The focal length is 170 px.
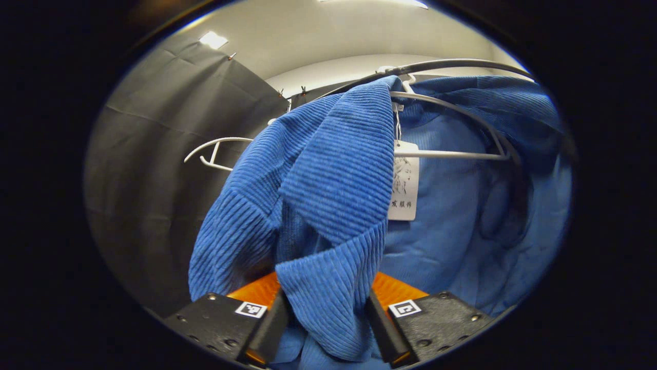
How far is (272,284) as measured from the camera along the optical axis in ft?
0.286

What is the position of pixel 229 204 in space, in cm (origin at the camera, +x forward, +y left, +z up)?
(9.1, 6.3, -1.3)

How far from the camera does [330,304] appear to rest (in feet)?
0.202

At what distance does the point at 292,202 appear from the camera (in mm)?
84

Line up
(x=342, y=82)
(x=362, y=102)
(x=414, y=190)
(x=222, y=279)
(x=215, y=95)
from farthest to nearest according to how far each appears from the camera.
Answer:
(x=342, y=82), (x=215, y=95), (x=414, y=190), (x=362, y=102), (x=222, y=279)

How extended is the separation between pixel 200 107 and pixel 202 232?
731 millimetres

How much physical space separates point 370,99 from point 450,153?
3.89 inches

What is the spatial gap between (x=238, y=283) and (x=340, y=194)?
9.6 centimetres

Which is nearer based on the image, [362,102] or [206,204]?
[362,102]

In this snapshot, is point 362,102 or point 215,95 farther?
point 215,95

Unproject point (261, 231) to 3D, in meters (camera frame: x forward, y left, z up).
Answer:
(0.092, 0.041, -0.031)

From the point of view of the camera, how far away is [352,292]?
0.221 feet

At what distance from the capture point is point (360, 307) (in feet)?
0.241

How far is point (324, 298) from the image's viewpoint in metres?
0.063

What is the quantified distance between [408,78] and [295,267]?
29.0 cm

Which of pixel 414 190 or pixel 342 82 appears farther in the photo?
pixel 342 82

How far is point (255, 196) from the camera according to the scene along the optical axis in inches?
3.87

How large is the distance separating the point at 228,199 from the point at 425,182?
17.6 cm

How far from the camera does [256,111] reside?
2.591 feet

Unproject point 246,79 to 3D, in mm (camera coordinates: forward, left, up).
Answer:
(670, 475, 713)

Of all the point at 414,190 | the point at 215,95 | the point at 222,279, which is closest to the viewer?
the point at 222,279

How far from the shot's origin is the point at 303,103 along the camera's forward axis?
3.239ft

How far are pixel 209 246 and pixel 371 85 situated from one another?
183mm
